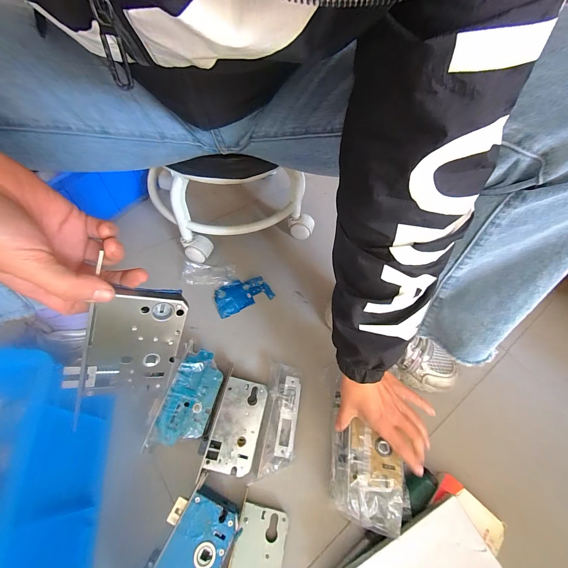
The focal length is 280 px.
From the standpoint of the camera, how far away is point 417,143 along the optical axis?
0.17 m

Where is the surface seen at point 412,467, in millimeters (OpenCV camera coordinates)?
(159, 226, 346)

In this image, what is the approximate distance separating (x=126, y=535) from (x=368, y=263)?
47.9 centimetres

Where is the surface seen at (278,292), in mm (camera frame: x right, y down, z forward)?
(-11, 17, 572)

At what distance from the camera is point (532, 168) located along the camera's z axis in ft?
0.63

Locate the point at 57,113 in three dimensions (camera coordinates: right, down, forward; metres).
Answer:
(-0.213, -0.161, 0.264)

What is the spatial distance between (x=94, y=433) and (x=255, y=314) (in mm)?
301

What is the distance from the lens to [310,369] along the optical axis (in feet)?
1.62

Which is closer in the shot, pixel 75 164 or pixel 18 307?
pixel 75 164

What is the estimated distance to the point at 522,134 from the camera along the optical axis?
181 millimetres

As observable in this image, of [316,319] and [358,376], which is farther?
[316,319]

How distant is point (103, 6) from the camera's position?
12.4 centimetres

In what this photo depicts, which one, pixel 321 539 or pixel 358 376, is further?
pixel 321 539

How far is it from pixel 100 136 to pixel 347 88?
10.18 inches

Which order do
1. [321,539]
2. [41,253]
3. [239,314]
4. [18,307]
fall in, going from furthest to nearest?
[239,314], [321,539], [18,307], [41,253]

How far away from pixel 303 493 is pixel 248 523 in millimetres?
83

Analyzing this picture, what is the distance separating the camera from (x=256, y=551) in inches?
13.91

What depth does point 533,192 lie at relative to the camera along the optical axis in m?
0.20

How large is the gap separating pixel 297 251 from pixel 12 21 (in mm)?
492

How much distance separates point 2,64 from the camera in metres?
0.23

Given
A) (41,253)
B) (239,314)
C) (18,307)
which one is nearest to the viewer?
(41,253)

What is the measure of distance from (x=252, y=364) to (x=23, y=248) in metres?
0.37

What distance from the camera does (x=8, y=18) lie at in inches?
9.17
